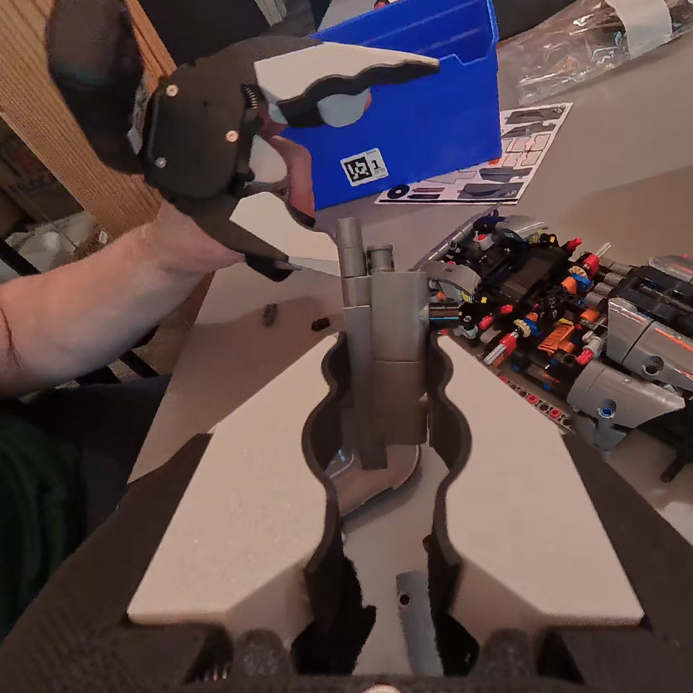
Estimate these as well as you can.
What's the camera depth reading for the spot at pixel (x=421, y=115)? 17.4 in.
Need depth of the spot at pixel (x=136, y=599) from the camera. 2.5 in.
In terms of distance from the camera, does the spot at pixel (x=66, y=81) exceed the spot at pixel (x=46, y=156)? Nope.
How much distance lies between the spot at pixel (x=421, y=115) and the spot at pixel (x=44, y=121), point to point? 20.4 in.
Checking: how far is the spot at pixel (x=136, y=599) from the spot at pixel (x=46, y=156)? 31.9 in.
